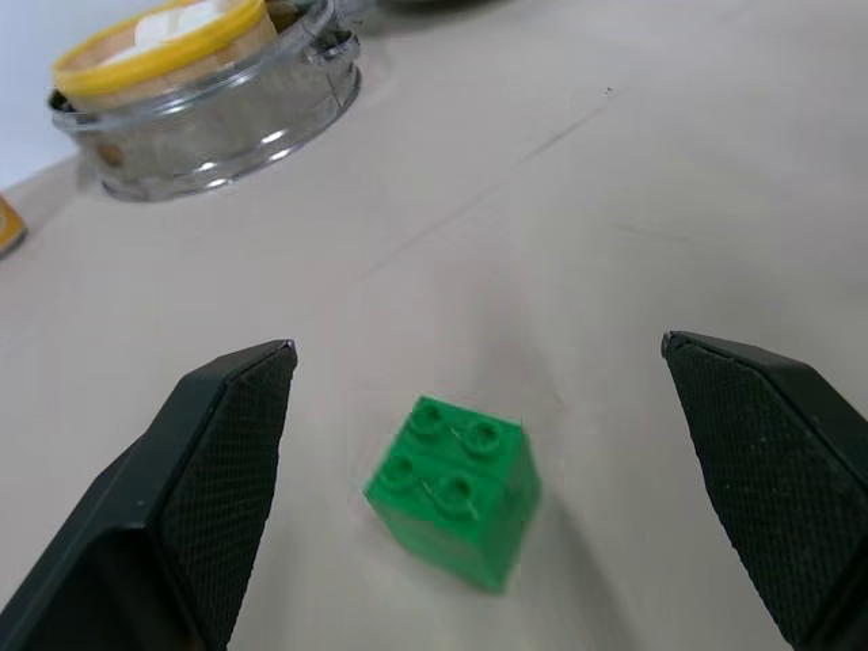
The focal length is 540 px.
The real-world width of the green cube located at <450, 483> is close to 1.7 inches.
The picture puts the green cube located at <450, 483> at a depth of 4.9 inches.
